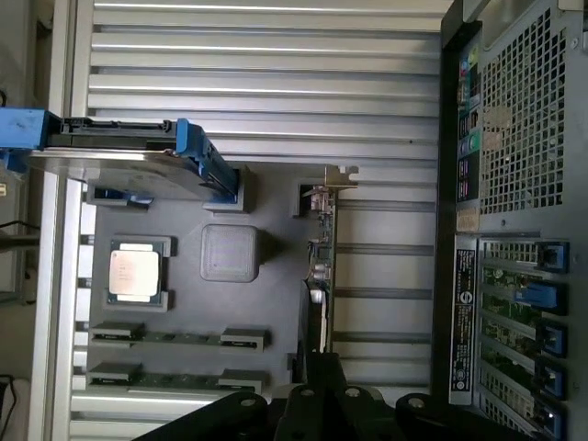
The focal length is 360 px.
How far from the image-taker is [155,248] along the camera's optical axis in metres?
0.314

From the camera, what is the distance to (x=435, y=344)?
0.996ft

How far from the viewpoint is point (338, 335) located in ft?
1.065

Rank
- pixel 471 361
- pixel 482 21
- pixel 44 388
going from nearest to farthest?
pixel 482 21 → pixel 471 361 → pixel 44 388

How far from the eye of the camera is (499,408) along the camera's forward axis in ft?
0.857

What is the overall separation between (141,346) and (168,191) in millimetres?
131

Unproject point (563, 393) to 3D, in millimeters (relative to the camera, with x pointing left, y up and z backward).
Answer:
(-129, -81, -171)

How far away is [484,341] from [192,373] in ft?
0.814

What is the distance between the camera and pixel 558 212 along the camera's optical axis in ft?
0.602

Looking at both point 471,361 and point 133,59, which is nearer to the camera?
point 471,361

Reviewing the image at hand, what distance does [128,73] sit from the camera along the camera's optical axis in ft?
1.122

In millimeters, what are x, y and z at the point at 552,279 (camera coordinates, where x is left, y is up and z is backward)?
(-133, -28, -183)

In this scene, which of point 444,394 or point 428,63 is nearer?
point 444,394

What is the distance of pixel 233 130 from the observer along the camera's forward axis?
0.336 m

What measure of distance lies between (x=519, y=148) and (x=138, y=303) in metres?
0.313

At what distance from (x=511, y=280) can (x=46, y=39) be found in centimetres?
151.6

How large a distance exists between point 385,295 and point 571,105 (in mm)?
201

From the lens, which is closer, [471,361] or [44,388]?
[471,361]

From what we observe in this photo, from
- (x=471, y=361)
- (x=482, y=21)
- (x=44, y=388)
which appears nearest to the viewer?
(x=482, y=21)

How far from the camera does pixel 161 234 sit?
32.6 cm

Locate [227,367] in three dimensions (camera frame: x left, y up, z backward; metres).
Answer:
(0.058, -0.127, -0.319)

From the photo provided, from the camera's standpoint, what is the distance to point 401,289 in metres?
0.326

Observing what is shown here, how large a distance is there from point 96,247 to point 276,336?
18.1cm
